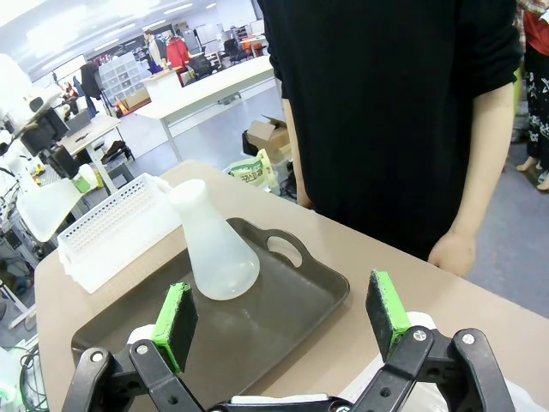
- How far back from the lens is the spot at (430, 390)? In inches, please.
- 10.4 inches
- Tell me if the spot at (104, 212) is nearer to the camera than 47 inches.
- Yes
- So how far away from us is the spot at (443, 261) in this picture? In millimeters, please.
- 432 millimeters
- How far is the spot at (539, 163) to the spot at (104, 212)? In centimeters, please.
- 246.8 centimeters
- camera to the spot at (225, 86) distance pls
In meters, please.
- 1.821 meters
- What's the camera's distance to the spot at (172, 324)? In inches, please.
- 4.1 inches
